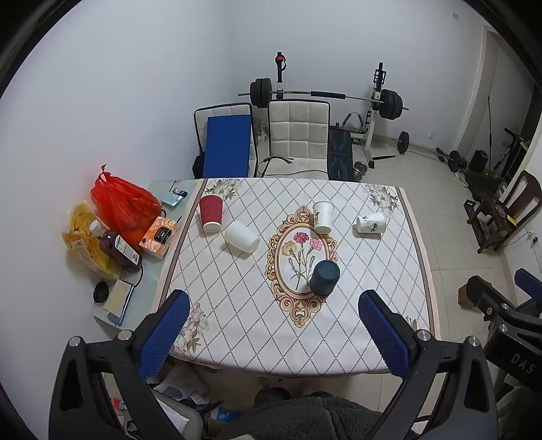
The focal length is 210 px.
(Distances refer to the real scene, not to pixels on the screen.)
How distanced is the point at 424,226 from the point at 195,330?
188.3 centimetres

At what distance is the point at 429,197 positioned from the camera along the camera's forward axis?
170.6 centimetres

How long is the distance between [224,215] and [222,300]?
312 mm

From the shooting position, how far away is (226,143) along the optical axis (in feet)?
3.979

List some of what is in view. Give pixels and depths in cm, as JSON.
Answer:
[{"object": "red bag", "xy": [125, 202], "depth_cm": 59.6}, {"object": "plain white cup", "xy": [241, 236], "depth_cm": 60.7}, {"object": "table", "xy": [236, 304], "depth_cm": 55.1}, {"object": "red cup", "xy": [210, 213], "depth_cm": 66.5}, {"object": "dark blue cup", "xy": [325, 277], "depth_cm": 47.1}, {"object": "printed white cup", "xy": [323, 216], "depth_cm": 63.7}]

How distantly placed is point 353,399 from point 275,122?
177.4 centimetres

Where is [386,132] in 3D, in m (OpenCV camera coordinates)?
(1.450, -1.248, 2.158)

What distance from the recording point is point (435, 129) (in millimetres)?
1870

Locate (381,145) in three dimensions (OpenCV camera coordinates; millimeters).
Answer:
(1405, -1097, 2252)

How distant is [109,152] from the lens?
588 mm

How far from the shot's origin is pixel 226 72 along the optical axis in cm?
153.3

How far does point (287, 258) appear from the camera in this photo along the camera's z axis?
2.056 ft

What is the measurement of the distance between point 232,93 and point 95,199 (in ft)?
6.040

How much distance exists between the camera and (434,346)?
0.184 ft

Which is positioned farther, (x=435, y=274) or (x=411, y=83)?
(x=411, y=83)

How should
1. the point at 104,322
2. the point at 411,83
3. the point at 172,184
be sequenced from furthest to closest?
the point at 411,83 > the point at 172,184 > the point at 104,322

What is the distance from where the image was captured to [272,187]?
80.8cm

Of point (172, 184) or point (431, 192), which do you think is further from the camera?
point (431, 192)
